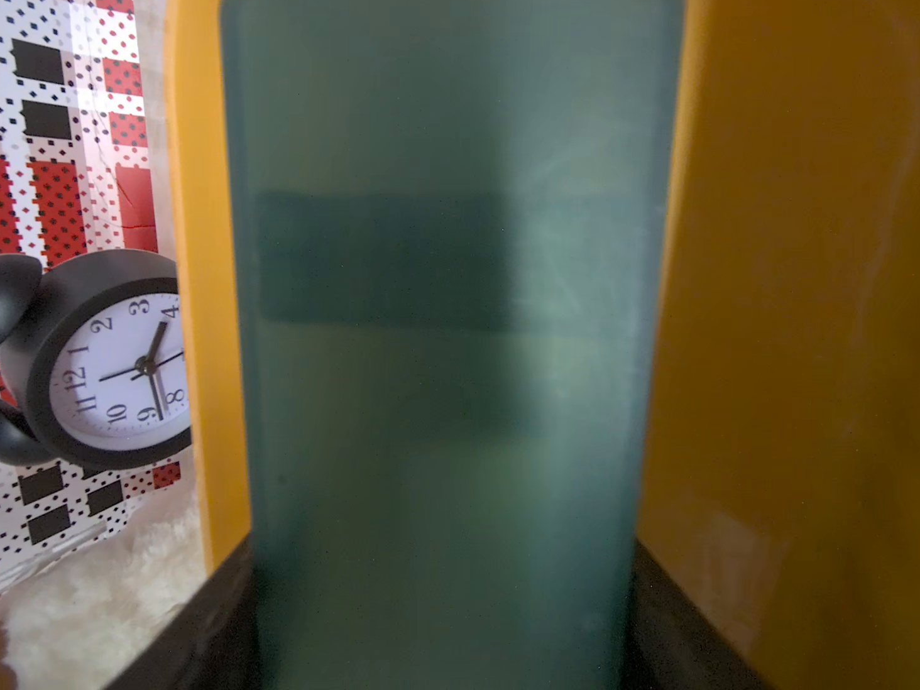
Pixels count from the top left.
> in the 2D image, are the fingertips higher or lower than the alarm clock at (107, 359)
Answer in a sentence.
In the 2D image, the fingertips appear lower than the alarm clock at (107, 359).
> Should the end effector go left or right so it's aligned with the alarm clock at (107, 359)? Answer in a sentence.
Horizontally, the alarm clock at (107, 359) is offset from the gripper to the left.
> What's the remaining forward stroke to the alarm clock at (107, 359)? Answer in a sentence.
Measured along the approach axis, the fingertips are short of the alarm clock at (107, 359) by 8.8 cm.
